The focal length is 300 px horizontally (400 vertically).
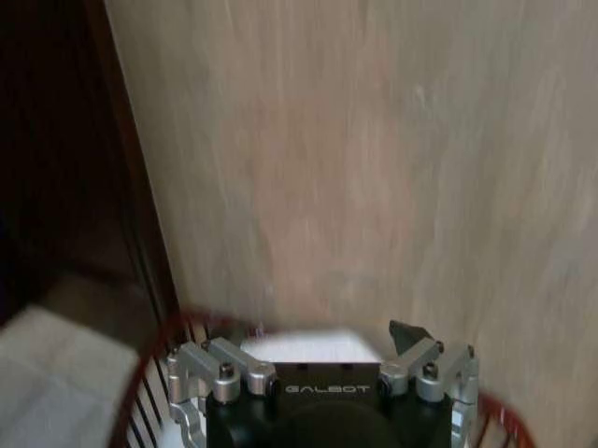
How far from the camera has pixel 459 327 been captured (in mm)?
318
